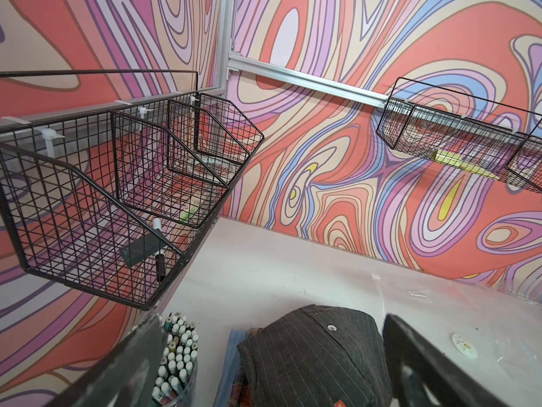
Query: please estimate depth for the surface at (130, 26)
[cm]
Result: Somewhere near 29.5 cm.
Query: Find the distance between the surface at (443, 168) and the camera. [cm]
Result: Maybe 66.8 cm.
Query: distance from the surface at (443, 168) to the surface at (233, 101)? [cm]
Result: About 64.7 cm apart.
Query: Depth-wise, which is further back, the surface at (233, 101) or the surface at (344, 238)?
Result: The surface at (344, 238), by depth.
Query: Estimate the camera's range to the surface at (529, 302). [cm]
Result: Somewhere near 77.0 cm.
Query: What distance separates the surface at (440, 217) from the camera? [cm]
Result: 73.0 cm, roughly.
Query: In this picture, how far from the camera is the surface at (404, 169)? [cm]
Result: 68.4 cm from the camera.
